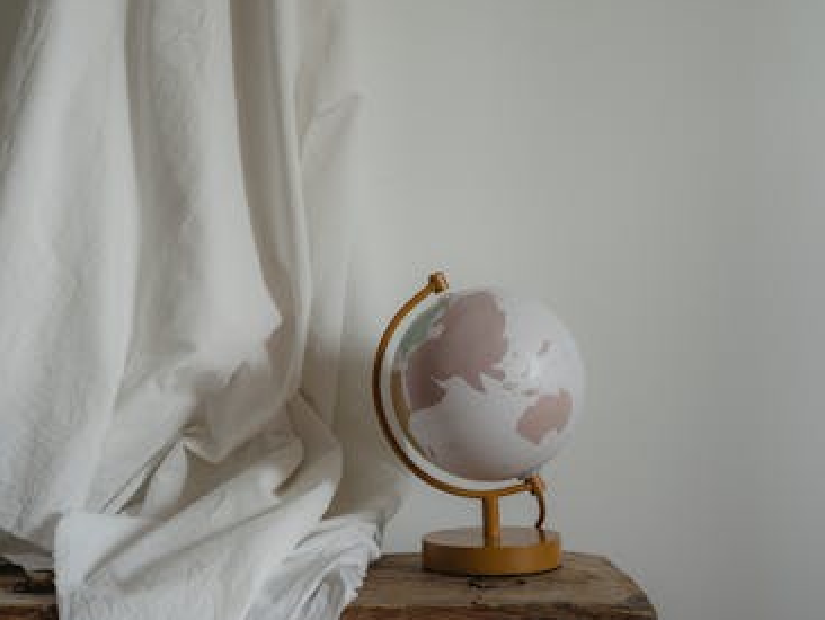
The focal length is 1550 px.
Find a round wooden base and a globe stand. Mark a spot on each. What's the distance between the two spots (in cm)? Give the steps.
Round wooden base: at (492, 558), depth: about 119.5 cm
Globe stand: at (490, 535), depth: about 121.4 cm
Gap across the image: about 1.5 cm
Depth gap = 121.4 - 119.5 = 1.9 cm
Straight-line distance = sqrt(gap across the image^2 + depth gap^2) = sqrt(1.5^2 + 1.9^2) = 2.4 cm
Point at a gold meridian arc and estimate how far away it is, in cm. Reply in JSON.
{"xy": [391, 436], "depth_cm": 128.3}
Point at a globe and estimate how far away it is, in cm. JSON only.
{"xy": [488, 384], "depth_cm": 117.2}
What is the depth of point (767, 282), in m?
1.367
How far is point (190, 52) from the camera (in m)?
1.294
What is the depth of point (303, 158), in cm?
133.2
